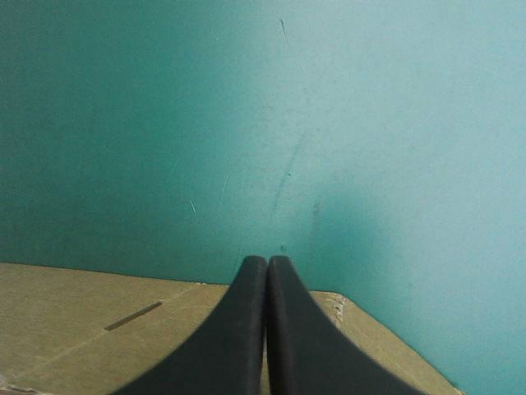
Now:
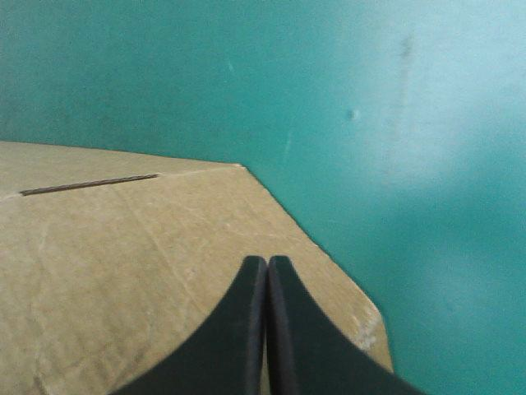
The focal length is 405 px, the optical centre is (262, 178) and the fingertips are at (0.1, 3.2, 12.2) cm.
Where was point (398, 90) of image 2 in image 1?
[312, 234]
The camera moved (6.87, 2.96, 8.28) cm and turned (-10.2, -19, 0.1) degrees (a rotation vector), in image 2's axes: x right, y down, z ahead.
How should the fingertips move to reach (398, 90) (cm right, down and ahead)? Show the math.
Same point in image 1: (312, 234)
Lens distortion: small
With the camera's turn undone = (312, 234) rotated by (10.2, 19, -0.1) degrees = (459, 163)
Shift in y = 163 − 90 = 73 px
Pixels from centre = 163 − 178 = -15 px
Depth = (focal length × move down − pixels from centre × move ahead) ÷ shift = (405 × 2.96 − (-15) × 8.28) ÷ 73 = (1198.8 − (-124.2)) ÷ 73 = 1323 ÷ 73 = 18.1 cm
Right of the camera = (x − centre x) × depth ÷ focal length = (398 − 262) × 18.1 ÷ 405 = 6.1 cm
Down from the camera = (y − centre y) × depth ÷ focal length = (90 − 178) × 18.1 ÷ 405 = -3.9 cm
From the fingertips = (right, down, depth) − fingertips = (6.1, -3.9, 18.1) − (0.1, 3.2, 12.2) = (6.0, -7.1, 5.9) cm
Would the fingertips close on that exact spot? no
